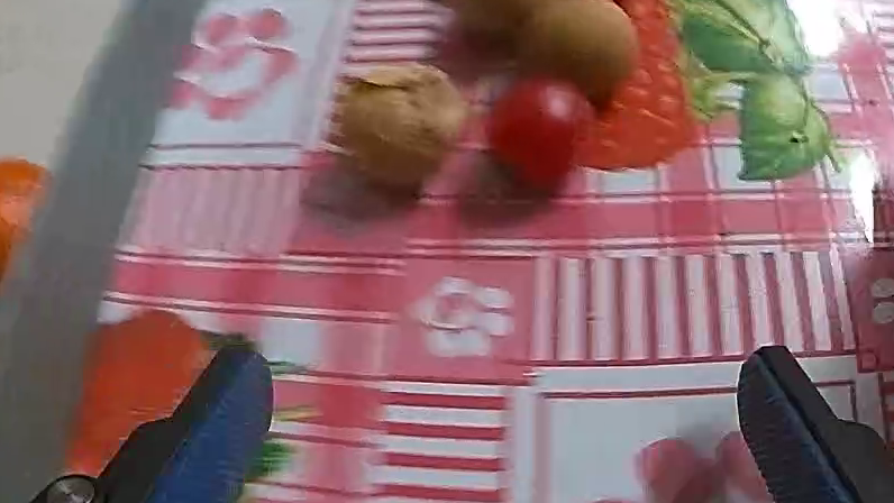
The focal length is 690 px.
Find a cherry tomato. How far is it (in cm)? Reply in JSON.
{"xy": [543, 115], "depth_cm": 14.8}
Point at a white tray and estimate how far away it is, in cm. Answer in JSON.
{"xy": [25, 18], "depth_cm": 21.6}
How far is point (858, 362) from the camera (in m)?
0.128
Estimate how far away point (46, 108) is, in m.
0.188
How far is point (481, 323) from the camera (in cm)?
14.3
